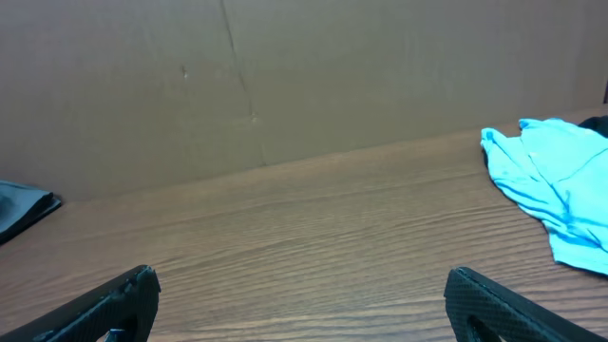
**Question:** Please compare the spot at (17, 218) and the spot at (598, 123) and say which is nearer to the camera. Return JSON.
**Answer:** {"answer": "spot at (598, 123)"}

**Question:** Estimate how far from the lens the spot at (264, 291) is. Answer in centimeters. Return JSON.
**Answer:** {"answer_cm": 34.0}

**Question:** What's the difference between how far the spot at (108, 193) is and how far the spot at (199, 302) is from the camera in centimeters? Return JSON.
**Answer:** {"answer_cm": 33.5}

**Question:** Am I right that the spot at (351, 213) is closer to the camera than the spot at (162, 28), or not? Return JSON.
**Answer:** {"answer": true}

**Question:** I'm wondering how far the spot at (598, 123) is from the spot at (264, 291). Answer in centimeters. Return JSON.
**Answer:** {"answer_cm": 58.5}

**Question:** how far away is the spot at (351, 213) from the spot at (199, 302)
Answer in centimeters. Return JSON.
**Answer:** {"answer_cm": 22.4}

